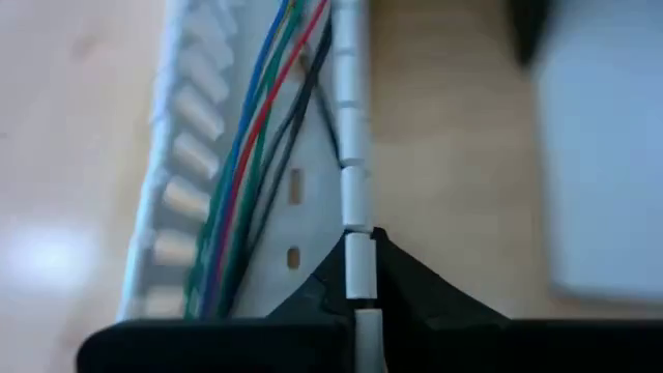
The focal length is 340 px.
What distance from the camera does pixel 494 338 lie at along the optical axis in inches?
1.46

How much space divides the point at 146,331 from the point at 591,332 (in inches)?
1.83

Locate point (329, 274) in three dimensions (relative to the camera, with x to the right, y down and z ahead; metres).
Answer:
(-0.001, 0.019, 0.076)

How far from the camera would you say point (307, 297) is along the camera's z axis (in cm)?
6.5

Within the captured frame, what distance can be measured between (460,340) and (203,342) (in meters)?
0.032

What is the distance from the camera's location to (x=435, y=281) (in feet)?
0.238

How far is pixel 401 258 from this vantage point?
0.085m

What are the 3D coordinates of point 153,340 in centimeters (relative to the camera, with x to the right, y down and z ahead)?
(-1.9, 1.6, 3.5)

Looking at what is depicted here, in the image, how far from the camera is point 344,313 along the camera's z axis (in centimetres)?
5.9

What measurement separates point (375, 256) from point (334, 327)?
56 millimetres

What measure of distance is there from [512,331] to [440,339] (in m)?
0.018

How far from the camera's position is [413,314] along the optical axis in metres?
0.061

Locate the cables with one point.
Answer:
(243, 176)

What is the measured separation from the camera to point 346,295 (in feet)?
0.216

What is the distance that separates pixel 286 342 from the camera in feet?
0.115
